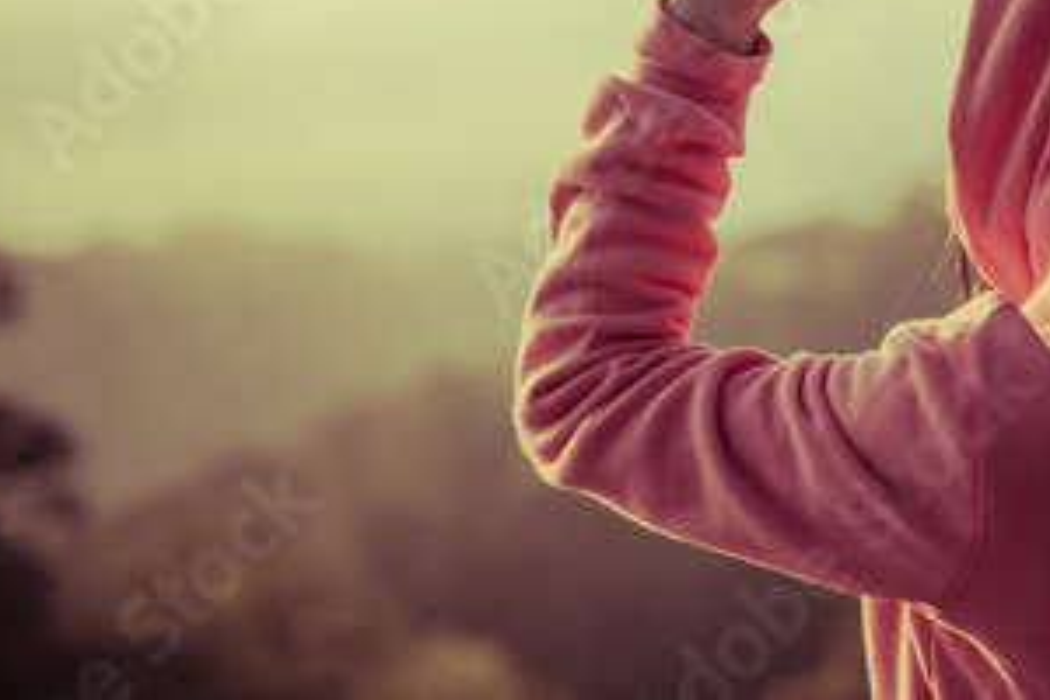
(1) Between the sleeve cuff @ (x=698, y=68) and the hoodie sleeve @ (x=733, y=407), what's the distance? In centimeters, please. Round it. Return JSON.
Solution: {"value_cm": 19}
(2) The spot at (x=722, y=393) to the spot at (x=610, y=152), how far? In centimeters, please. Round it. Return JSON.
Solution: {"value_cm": 15}
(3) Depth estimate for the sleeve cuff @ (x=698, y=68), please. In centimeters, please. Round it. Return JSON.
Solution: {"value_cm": 100}
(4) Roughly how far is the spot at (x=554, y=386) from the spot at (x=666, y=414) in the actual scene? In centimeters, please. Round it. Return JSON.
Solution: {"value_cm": 8}
